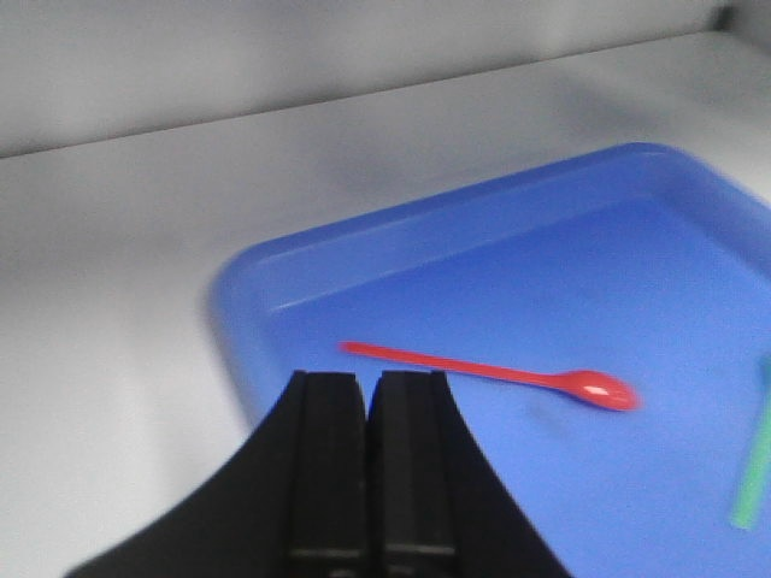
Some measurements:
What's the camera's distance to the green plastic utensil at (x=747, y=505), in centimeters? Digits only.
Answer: 24.9
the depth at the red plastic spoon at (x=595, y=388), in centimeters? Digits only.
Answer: 28.1
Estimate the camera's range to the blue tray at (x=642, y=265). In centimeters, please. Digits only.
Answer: 35.7
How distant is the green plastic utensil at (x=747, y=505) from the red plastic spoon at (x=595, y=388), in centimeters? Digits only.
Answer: 7.4
